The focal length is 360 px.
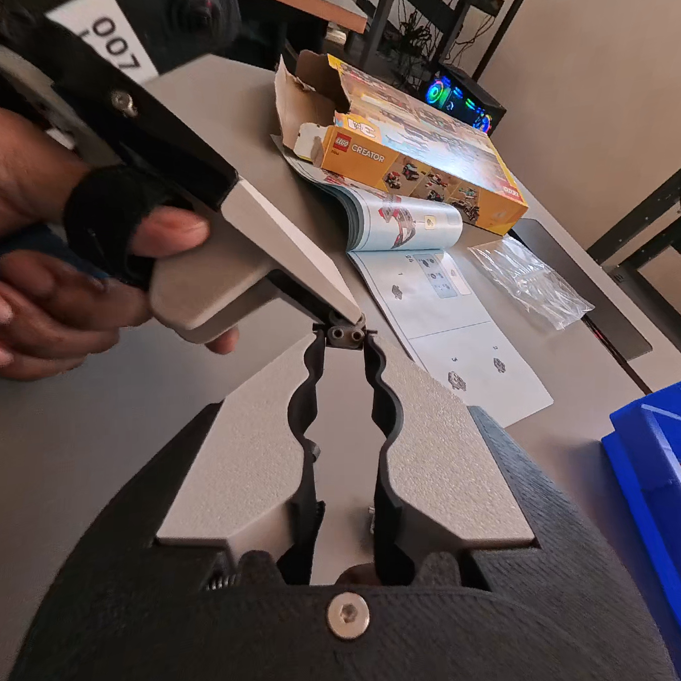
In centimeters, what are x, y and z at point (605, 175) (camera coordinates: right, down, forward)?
(163.0, -99.0, 225.2)

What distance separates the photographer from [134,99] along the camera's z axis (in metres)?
0.117

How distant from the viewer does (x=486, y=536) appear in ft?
0.203

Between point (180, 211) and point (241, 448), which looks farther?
point (180, 211)

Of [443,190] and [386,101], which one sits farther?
[386,101]

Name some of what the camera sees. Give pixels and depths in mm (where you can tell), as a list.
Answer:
- clear plastic bag [527,280]
- grey table [38,451]: 158 mm
- yellow lego box [421,165]: 407 mm
- open instruction booklet [430,294]: 339 mm

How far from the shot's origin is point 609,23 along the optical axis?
2167 mm

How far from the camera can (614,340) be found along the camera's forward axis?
1.429 feet

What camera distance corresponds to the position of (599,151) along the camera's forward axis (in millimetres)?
2267

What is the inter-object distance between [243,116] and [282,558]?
0.426 m

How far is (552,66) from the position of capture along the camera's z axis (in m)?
2.431

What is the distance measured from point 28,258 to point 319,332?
0.350 feet

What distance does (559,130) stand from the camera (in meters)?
2.438

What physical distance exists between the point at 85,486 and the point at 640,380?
0.520 meters

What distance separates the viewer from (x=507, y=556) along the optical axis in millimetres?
59

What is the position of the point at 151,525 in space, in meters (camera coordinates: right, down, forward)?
(-0.034, 0.034, 0.064)

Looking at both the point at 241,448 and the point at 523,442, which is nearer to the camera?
the point at 241,448

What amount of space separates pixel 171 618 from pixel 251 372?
0.179 metres
